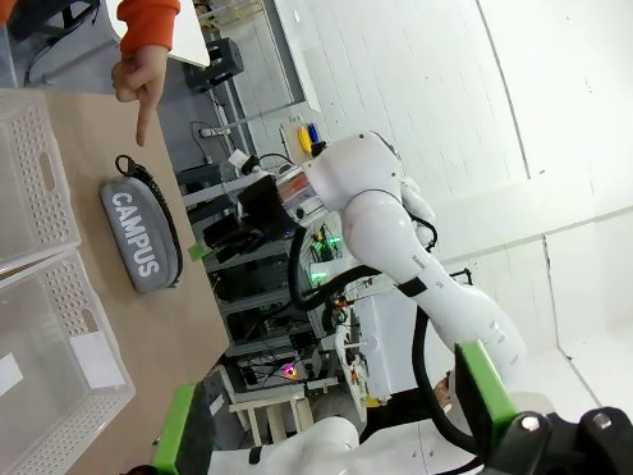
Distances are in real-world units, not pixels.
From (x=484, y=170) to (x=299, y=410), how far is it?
9.182 feet

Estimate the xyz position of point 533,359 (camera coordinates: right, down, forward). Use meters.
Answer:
(2.312, 1.290, 4.454)

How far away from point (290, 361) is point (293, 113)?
2226 millimetres

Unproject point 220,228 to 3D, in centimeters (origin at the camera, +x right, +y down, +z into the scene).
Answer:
(-14.4, -1.4, 68.8)

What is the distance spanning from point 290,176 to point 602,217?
4.368m

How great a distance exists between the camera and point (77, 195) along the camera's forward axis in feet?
2.176

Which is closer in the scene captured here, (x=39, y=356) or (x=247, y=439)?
(x=39, y=356)

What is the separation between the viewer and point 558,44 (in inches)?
146.45

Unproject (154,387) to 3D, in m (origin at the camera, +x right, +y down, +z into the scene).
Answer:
(-0.277, 0.256, 0.733)

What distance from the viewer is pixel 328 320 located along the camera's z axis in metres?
2.590

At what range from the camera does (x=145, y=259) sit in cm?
75.4

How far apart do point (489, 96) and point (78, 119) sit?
401.5cm

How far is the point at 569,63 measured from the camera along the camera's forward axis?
374.1 centimetres

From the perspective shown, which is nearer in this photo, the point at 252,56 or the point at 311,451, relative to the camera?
the point at 311,451

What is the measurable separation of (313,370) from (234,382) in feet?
1.679

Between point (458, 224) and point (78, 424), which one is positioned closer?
point (78, 424)

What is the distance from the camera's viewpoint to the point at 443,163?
13.902ft

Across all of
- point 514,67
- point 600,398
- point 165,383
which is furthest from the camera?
point 514,67

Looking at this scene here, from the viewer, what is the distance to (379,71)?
13.565 ft

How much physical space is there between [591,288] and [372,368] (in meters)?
2.952

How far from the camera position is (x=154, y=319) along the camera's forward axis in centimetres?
79.4

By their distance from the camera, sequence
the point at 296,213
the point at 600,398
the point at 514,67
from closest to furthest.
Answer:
the point at 296,213
the point at 600,398
the point at 514,67

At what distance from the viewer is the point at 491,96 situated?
3988 millimetres
